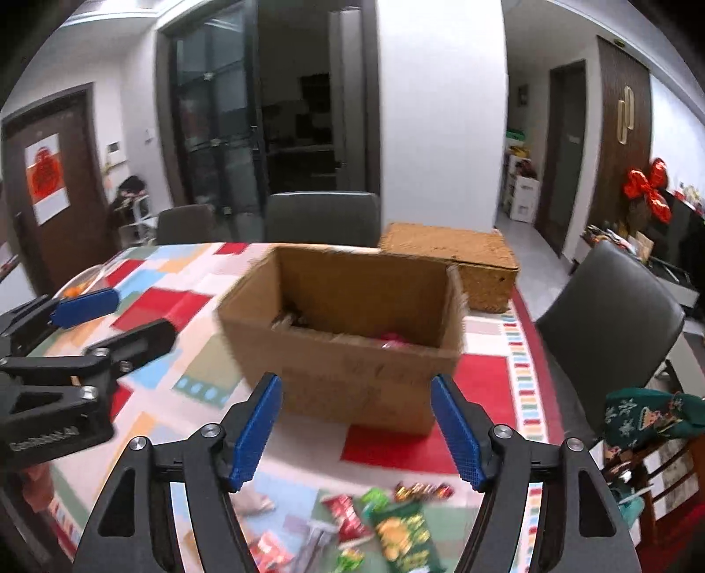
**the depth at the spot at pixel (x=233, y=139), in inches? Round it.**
54

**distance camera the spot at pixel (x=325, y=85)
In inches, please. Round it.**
49

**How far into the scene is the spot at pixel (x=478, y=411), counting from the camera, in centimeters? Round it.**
8

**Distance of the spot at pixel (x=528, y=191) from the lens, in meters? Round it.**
2.70

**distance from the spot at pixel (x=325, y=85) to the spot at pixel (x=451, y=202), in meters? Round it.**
1.04

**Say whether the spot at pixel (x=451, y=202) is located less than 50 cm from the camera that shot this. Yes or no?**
No.

